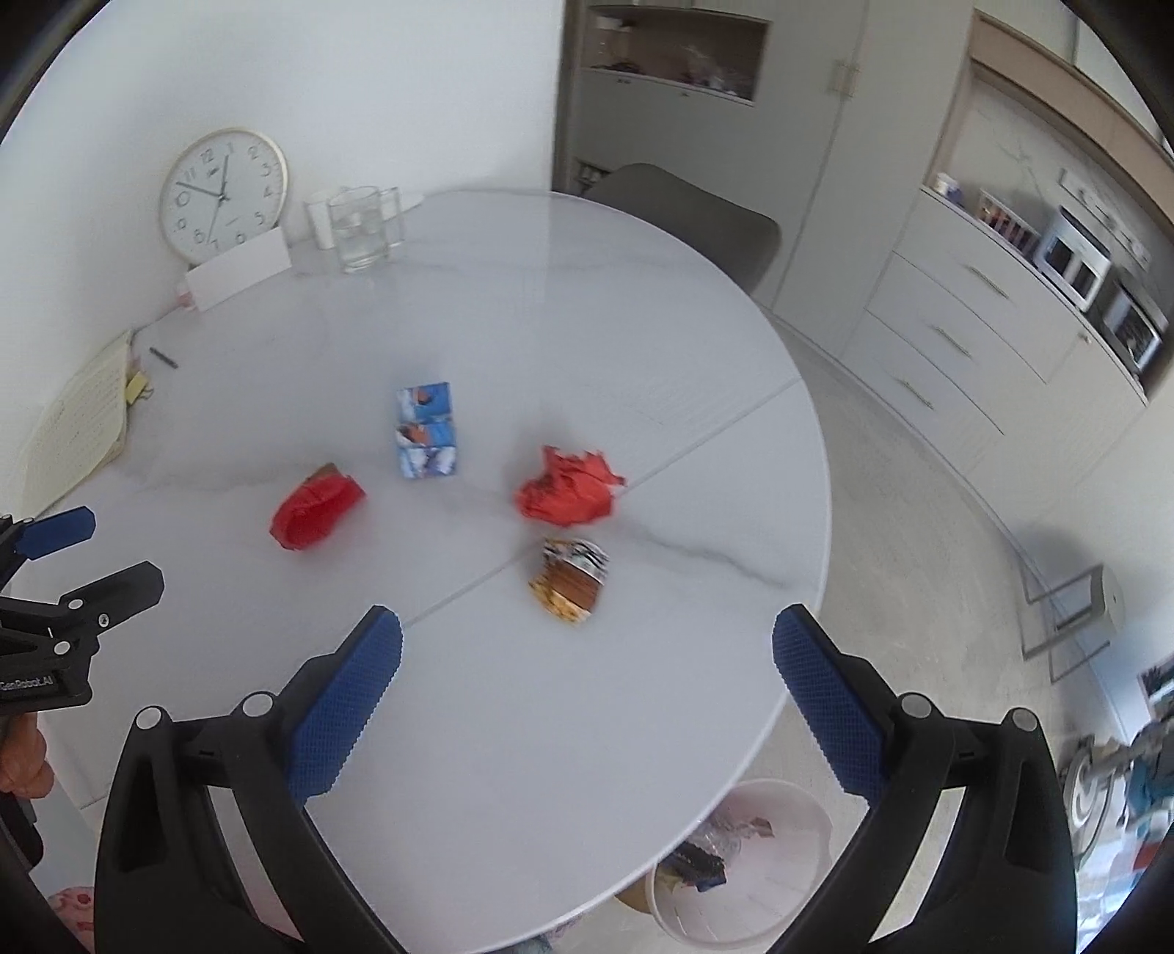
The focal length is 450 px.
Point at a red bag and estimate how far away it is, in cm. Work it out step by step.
Position in the image: (572, 492)
Endpoints: (560, 525), (578, 457)
Size in the image = √((578 - 560)² + (525 - 457)²) = 70 px
Real size ≈ 5.7 cm
Distance from the camera = focal length · real size / size in the image = 450 · 5.7 / 70 = 36.6 cm
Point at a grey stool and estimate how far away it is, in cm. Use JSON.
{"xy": [739, 240], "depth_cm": 64.5}
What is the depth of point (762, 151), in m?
1.456
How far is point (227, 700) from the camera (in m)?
0.245
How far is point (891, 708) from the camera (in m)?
0.064
